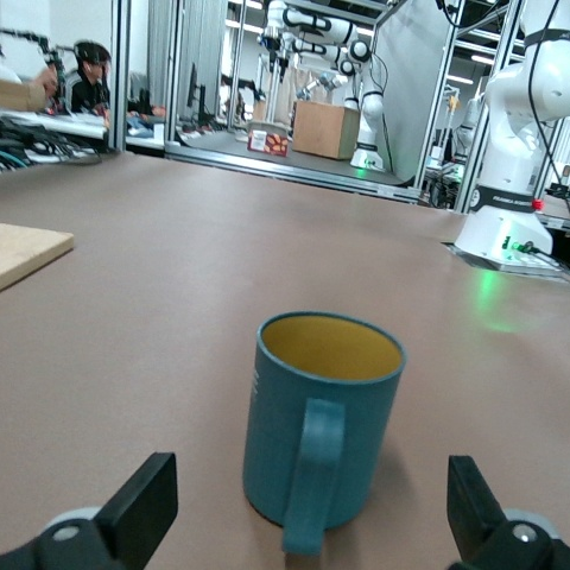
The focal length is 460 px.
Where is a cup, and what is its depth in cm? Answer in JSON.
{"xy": [335, 404], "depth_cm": 21.2}
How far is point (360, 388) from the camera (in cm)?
21.5
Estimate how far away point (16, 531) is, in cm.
21.3
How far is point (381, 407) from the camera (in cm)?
23.0
